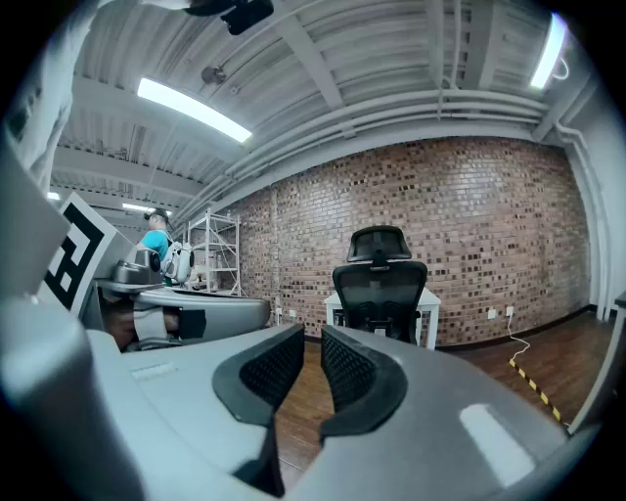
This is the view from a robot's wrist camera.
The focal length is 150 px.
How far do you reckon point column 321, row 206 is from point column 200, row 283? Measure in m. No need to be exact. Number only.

2.9

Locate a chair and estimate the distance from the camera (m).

column 379, row 285, 0.7 metres

